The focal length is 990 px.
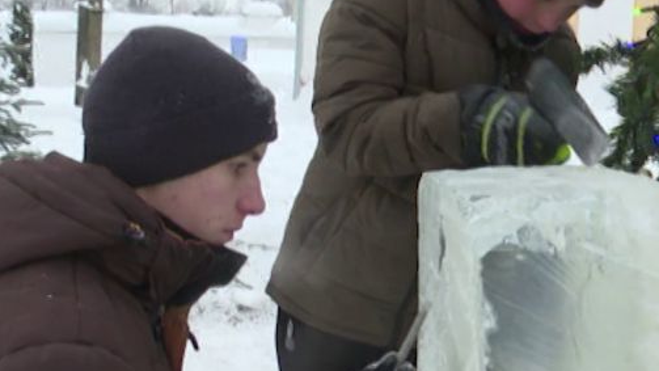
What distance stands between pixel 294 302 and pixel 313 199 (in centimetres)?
22

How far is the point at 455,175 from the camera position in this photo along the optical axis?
37.1 inches

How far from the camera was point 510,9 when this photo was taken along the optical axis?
6.14ft

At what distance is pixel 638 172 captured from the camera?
146 cm

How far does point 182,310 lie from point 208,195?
20 cm

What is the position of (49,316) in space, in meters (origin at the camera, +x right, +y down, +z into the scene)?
(-0.35, 0.16, 1.25)

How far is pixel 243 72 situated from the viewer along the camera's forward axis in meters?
1.59

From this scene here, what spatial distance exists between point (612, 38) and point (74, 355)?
113cm

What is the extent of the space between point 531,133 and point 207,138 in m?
0.50

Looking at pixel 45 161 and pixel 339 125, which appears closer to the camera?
pixel 45 161

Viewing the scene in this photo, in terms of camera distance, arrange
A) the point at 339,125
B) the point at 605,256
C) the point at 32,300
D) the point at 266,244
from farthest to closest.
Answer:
1. the point at 266,244
2. the point at 339,125
3. the point at 32,300
4. the point at 605,256

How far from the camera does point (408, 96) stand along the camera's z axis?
1.90m

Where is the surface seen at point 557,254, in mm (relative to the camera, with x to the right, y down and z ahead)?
(188, 57, 812)

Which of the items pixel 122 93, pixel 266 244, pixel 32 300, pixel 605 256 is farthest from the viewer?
pixel 266 244

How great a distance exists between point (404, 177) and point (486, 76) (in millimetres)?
259

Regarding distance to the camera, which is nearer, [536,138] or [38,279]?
[38,279]

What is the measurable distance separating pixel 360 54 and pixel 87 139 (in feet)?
1.90

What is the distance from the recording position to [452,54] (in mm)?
1908

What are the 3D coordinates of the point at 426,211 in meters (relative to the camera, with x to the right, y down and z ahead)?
(0.10, 0.03, 1.00)

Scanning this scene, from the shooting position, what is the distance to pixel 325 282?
2058 millimetres

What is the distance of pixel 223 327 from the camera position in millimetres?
5439

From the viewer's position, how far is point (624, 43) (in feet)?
5.48

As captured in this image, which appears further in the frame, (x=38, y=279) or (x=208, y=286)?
(x=208, y=286)
